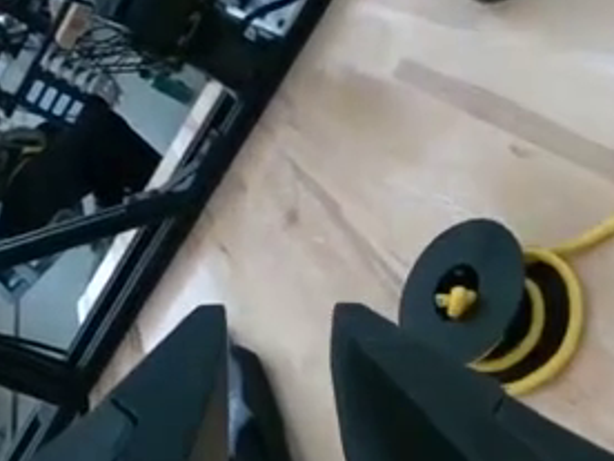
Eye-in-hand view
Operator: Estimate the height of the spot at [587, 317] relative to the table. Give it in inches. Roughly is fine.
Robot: Roughly 0 inches
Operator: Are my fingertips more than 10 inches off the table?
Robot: No
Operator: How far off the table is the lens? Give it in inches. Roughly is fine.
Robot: Roughly 10 inches
